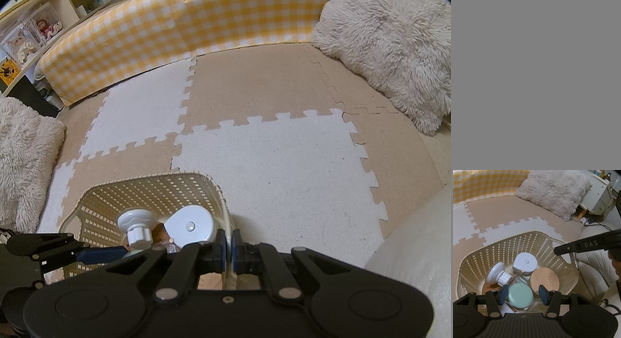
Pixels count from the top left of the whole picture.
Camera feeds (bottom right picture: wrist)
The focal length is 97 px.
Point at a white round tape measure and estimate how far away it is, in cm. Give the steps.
Position in the image: (525, 263)
Endpoints: (514, 261), (537, 266)
Apparent size = √((537 − 514)² + (266 − 261)²) = 24 px
Real size ≈ 5.3 cm
Distance = focal length × real size / apparent size = 97 × 5.3 / 24 = 21.4 cm
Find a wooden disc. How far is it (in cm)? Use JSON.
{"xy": [544, 279], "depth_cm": 19.9}
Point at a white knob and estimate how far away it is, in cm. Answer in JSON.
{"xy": [497, 273], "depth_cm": 17.2}
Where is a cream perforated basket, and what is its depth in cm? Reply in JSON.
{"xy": [503, 250], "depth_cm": 18.4}
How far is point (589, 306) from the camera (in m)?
0.062
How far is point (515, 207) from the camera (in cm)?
42.1
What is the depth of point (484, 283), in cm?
20.6
